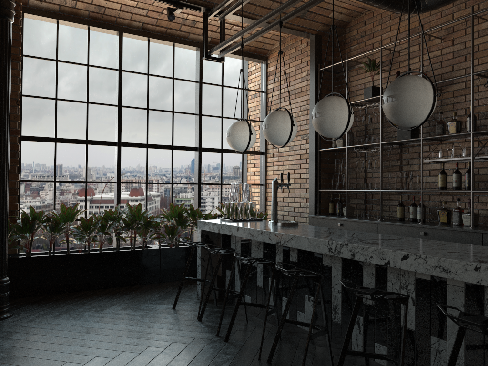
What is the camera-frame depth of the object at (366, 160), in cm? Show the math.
Edge pixels: (366, 149), (366, 168)
Actual size parallel to the image plane ≈ 24.3 cm
Apparent size = 168 - 149 = 19 px
Focal length ≈ 420 px
Distance from the camera = focal length × actual size / apparent size = 420 × 24.3 / 19 = 537.2 cm
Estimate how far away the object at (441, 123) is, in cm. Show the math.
Edge pixels: (440, 111), (440, 135)
Actual size parallel to the image plane ≈ 26.4 cm
Apparent size = 135 - 111 = 24 px
Distance from the camera = focal length × actual size / apparent size = 420 × 26.4 / 24 = 462.0 cm
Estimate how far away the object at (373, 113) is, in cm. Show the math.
Edge pixels: (372, 103), (373, 123)
Actual size parallel to the image plane ≈ 24.3 cm
Apparent size = √((373 - 372)² + (123 - 103)²) = 20 px
Distance from the camera = focal length × actual size / apparent size = 420 × 24.3 / 20 = 510.3 cm
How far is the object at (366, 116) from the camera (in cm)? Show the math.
Edge pixels: (366, 106), (366, 124)
Actual size parallel to the image plane ≈ 23.0 cm
Apparent size = 124 - 106 = 18 px
Distance from the camera = focal length × actual size / apparent size = 420 × 23.0 / 18 = 536.7 cm
